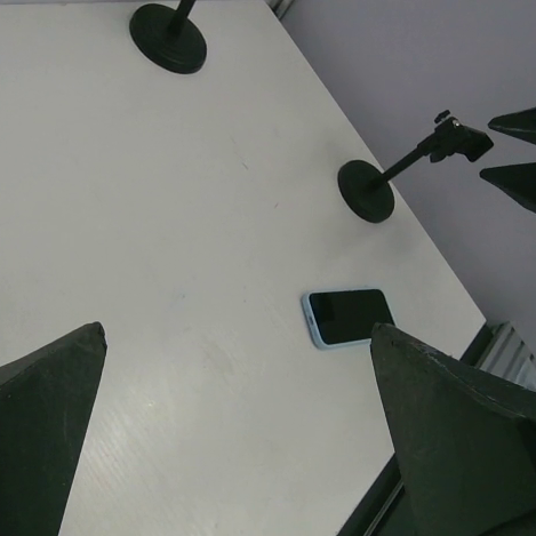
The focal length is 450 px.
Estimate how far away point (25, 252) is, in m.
0.415
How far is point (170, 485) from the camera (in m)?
0.403
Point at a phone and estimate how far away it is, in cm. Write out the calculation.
Pixel: (342, 317)
Endpoints: (344, 290), (353, 345)
Size in the image = √((353 − 344)² + (345 − 290)²) = 56 px
True size ≈ 7.4 cm
Depth = focal length × true size ÷ size in the image = 450 × 7.4 ÷ 56 = 59.5 cm
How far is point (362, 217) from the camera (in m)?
0.703
